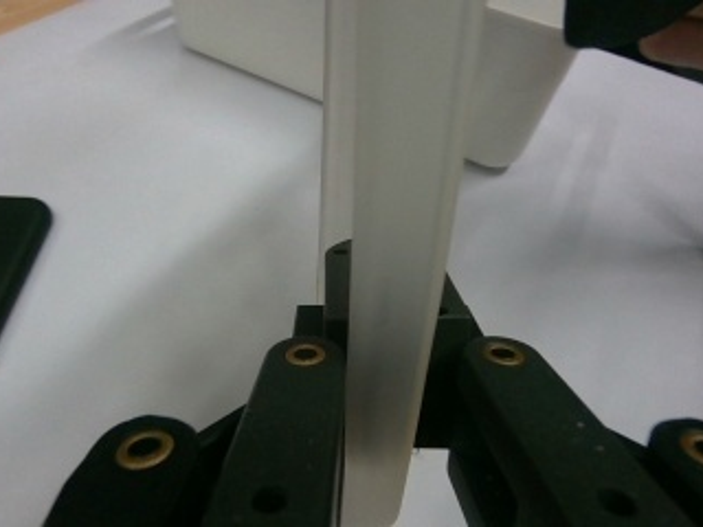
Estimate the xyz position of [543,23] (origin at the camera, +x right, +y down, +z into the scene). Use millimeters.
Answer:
(91, -114, 230)

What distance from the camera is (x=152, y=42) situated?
1.188 feet

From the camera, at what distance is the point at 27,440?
174 millimetres

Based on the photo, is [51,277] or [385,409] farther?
[51,277]

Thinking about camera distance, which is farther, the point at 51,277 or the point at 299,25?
the point at 299,25

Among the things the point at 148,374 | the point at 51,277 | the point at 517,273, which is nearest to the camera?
the point at 148,374

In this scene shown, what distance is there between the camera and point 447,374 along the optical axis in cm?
8.3

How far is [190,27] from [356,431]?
13.52 inches

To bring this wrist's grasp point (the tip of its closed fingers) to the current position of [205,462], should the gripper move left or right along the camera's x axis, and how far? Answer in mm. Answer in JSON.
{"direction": "left", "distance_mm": 24}

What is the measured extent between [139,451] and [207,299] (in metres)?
0.168

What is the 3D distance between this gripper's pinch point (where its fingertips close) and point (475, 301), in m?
0.140

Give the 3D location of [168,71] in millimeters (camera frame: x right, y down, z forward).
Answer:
(-133, -139, 340)

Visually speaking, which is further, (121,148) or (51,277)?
(121,148)

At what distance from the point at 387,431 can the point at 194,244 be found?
18.5 cm

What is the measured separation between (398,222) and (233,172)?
0.771 ft

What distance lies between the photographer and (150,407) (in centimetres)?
18.7

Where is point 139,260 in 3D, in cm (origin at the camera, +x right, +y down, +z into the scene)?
(-10.5, -0.2, 23.2)

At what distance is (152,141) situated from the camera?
28.8cm

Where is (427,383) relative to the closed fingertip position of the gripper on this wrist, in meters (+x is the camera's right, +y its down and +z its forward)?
(0.008, 0.013, -0.031)

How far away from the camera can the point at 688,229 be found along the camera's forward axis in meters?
0.298

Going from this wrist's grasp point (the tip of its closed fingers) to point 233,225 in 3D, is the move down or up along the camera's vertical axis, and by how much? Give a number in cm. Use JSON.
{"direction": "up", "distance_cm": 2.8}

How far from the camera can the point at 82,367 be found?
19.4cm

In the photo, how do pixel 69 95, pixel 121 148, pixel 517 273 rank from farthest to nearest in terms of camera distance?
pixel 69 95 → pixel 121 148 → pixel 517 273

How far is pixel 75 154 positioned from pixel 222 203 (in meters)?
0.097

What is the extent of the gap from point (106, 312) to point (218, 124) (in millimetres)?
151

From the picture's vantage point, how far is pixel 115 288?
22.0 cm

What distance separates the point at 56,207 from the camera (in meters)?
0.247
